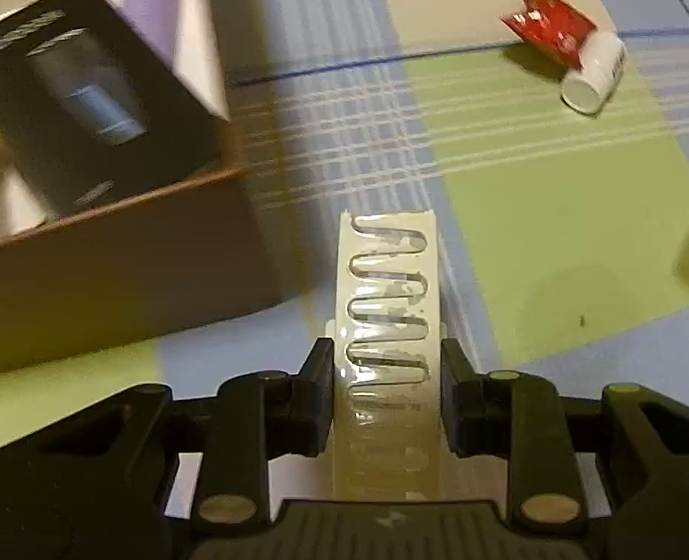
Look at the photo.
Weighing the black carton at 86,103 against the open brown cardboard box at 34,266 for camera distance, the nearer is the open brown cardboard box.
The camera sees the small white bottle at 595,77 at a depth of 25.5 cm.
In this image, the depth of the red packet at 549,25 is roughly 25.7 cm.
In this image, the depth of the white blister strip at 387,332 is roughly 13.7 cm.
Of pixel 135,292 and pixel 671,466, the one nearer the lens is pixel 671,466.
